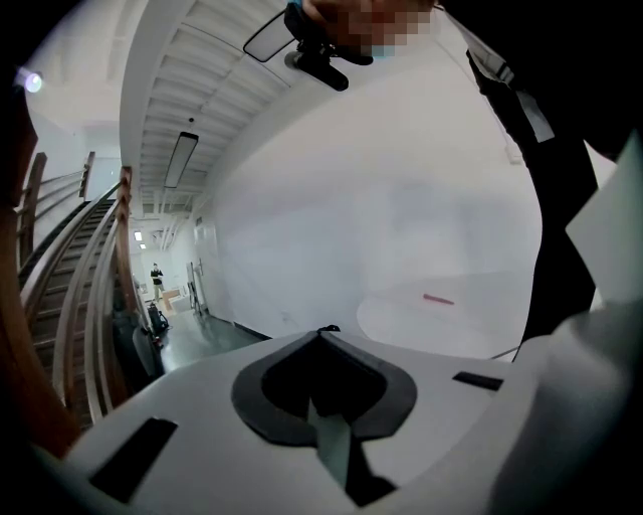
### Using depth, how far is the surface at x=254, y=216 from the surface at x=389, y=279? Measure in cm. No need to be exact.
130 centimetres

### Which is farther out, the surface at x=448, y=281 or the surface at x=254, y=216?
the surface at x=254, y=216

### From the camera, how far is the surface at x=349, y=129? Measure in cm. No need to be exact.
79 centimetres

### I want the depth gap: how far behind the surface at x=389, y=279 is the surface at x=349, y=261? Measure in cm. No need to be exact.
13 centimetres

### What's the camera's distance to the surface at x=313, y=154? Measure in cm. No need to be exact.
96 centimetres

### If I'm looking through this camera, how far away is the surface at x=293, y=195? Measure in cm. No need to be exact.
111 centimetres

